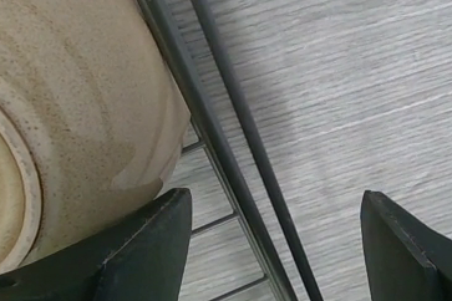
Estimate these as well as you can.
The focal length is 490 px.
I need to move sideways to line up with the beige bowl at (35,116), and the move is 44 mm left.
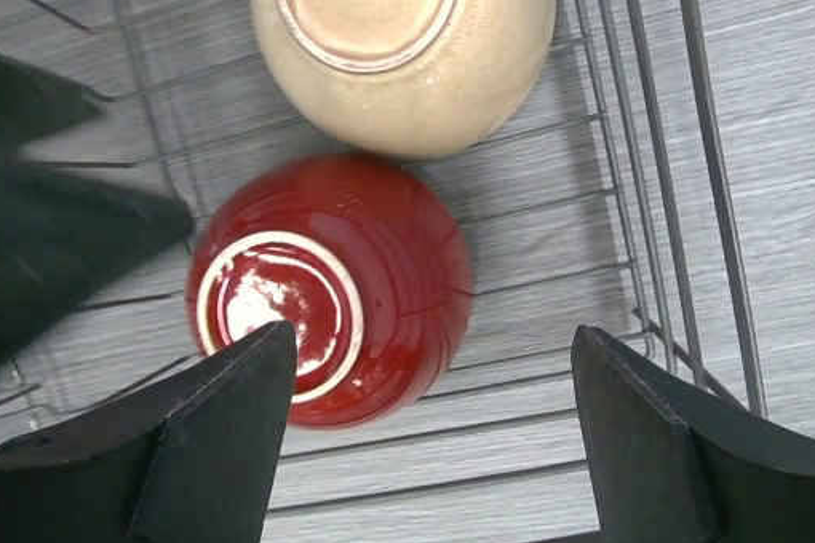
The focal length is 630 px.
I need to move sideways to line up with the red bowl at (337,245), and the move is 32 mm left.
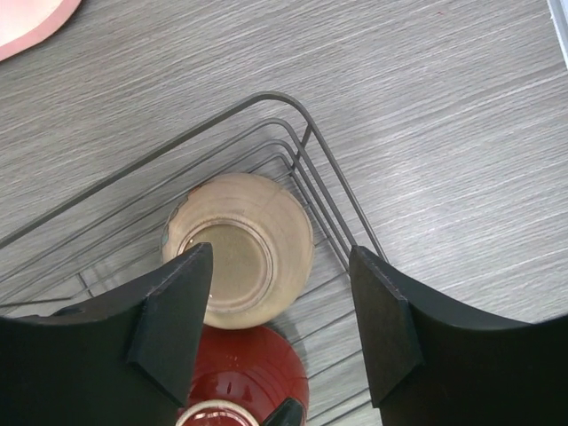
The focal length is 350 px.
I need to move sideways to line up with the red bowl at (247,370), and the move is 23 mm left.
